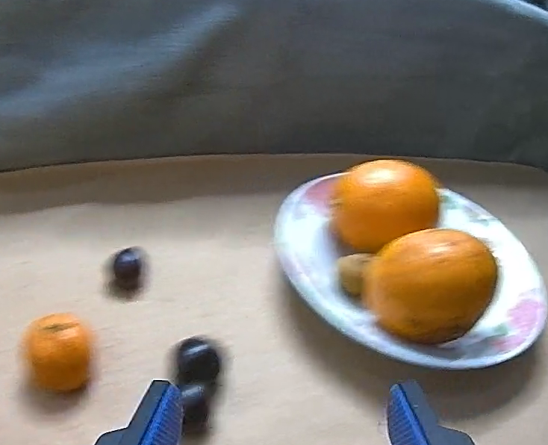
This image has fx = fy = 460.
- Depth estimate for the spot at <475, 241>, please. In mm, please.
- Roughly 218 mm
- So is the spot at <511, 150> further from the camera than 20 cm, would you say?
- Yes
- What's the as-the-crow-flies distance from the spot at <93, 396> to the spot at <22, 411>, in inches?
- Roughly 1.5 in
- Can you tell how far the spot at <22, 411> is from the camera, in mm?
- Roughly 179 mm
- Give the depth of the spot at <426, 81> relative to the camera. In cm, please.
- Roughly 36.5 cm
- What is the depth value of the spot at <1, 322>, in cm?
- Roughly 21.5 cm
